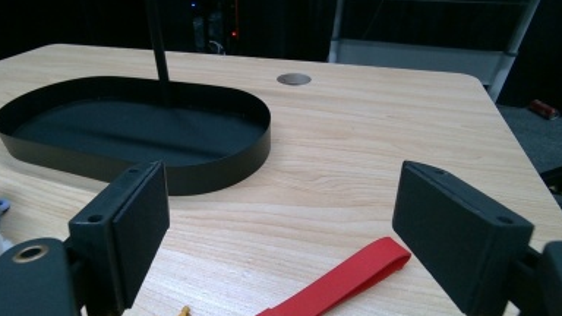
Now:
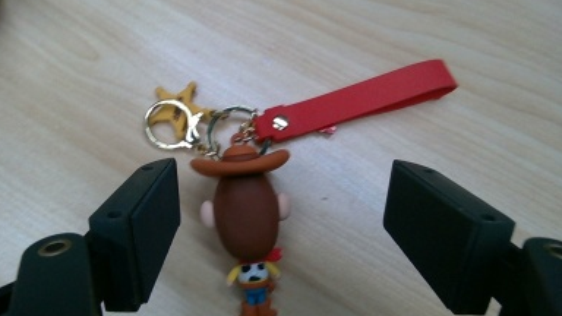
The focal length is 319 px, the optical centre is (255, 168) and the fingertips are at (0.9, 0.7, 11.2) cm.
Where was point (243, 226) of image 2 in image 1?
out of view
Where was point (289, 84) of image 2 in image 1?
[271, 288]
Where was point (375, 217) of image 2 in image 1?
out of view
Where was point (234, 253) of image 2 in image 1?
out of view
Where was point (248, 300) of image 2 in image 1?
out of view
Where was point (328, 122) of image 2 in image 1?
[314, 313]
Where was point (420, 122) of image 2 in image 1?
[396, 292]
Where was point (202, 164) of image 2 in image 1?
out of view
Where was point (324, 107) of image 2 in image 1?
[307, 300]
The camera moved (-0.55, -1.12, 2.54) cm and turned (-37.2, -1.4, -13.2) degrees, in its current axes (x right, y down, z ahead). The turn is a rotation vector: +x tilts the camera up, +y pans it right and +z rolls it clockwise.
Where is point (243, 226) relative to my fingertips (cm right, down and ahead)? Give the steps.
Match in image 1: out of view, so can't triangulate
Depth: about 12.1 cm
Right of the camera = (x - centre x) * depth / focal length = (243 - 255) * 12.1 / 319 = -0.5 cm
Down from the camera = (y - centre y) * depth / focal length = (226 - 168) * 12.1 / 319 = 2.2 cm
From the fingertips = (right, down, depth) - fingertips = (-0.5, 2.2, 12.1) - (0.9, 0.7, 11.2) = (-1.4, 1.5, 0.9) cm
Between the fingers? maybe
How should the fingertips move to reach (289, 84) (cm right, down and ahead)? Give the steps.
Match in image 1: (271, 288)
Lens distortion: small
Without the rotation = (271, 288) rotated by (37.2, 1.4, 13.2) degrees = (276, 76)
Disparity in x = 276 - 289 = -13 px
Pixels from centre = 276 - 255 = 21 px
Depth = (focal length * move right - pixels from centre * move ahead) / disparity = (319 * (-0.55) - 21 * 2.54) / (-13) = (-175.45 - 53.34) / (-13) = -228.79 / (-13) = 17.6 cm
Right of the camera = (x - centre x) * depth / focal length = (289 - 255) * 17.6 / 319 = 1.9 cm
Down from the camera = (y - centre y) * depth / focal length = (84 - 168) * 17.6 / 319 = -4.6 cm
From the fingertips = (right, down, depth) - fingertips = (1.9, -4.6, 17.6) - (0.9, 0.7, 11.2) = (1.0, -5.3, 6.4) cm
Between the fingers? no
